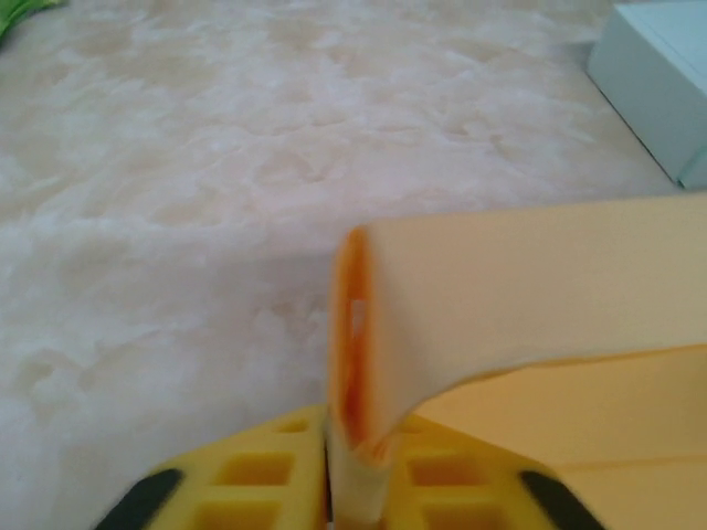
depth reading for the surface at (477, 348) (cm):
6.1
shallower of the surface at (286, 403) and the surface at (343, 502):
surface at (343, 502)
the surface at (442, 290) distance from viewpoint (cm):
6.8
range the surface at (698, 256) to the surface at (590, 231) (cm):
1.7
measured depth of the surface at (590, 231) (cm):
7.6
depth to the surface at (491, 475) (cm):
6.2
the surface at (698, 256) distance from viewpoint (cm):
7.1
estimated 3D distance, the surface at (286, 403) to the surface at (491, 475) (cm):
10.6
